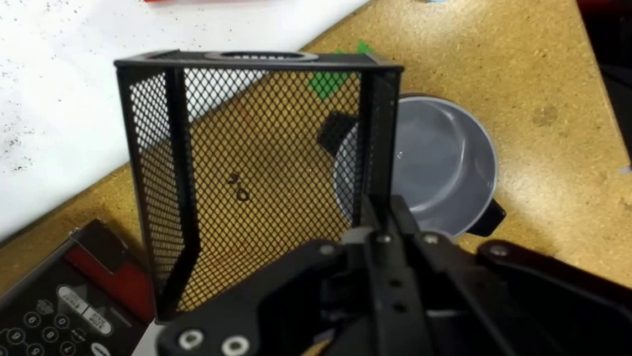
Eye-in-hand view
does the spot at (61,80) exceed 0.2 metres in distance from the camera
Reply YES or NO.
YES.
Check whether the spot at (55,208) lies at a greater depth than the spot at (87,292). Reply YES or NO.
YES.
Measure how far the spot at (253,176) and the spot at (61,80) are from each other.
My estimate is 0.184 metres.
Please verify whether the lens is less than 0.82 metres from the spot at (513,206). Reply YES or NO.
YES.
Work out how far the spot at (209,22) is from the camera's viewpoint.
That's 0.328 metres.
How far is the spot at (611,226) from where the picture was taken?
I'd say 0.375 metres.
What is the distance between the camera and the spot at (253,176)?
I'd say 0.377 metres.
